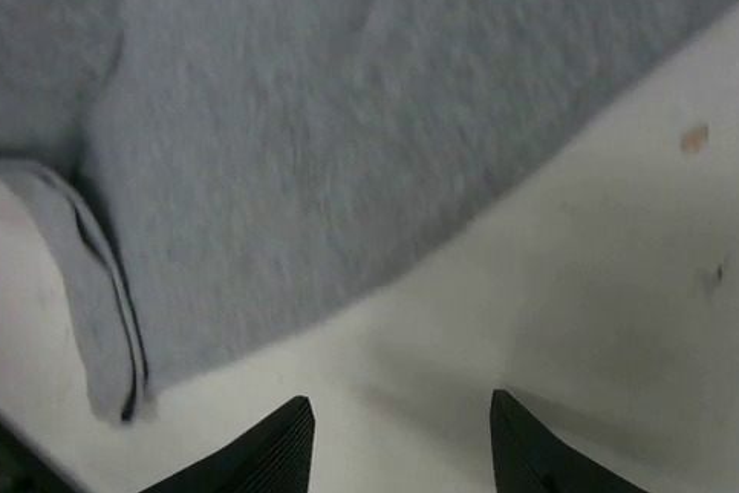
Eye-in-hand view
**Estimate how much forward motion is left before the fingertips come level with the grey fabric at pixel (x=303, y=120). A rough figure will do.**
That'd be 8 cm.

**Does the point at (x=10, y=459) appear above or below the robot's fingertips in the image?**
The point at (x=10, y=459) appears below the robot's fingertips in the image.

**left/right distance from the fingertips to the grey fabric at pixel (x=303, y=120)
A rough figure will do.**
Should be 3 cm left.

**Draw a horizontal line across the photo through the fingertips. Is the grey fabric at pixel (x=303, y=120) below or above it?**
The grey fabric at pixel (x=303, y=120) appears above the fingertips in the photo.

